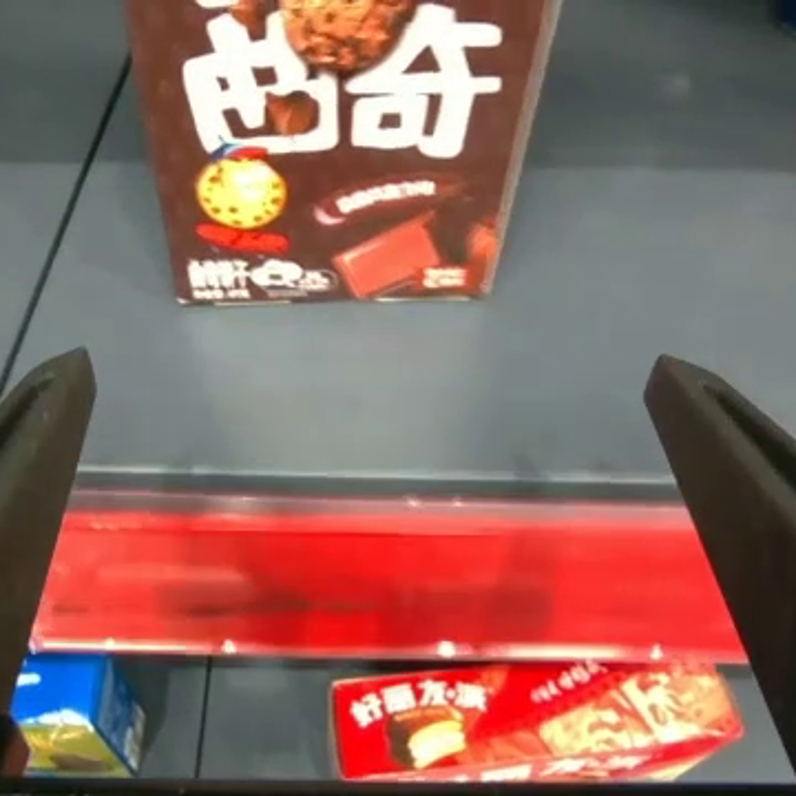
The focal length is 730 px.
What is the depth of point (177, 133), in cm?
16.6
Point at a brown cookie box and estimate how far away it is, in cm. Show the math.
Pixel: (368, 96)
Opposite edges: (151, 151), (522, 151)
Size in the image = 522 - 151 = 371 px
Real size ≈ 8.8 cm
Distance = focal length * real size / size in the image = 730 * 8.8 / 371 = 17.3 cm
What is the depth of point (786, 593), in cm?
8.7
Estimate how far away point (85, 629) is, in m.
0.18
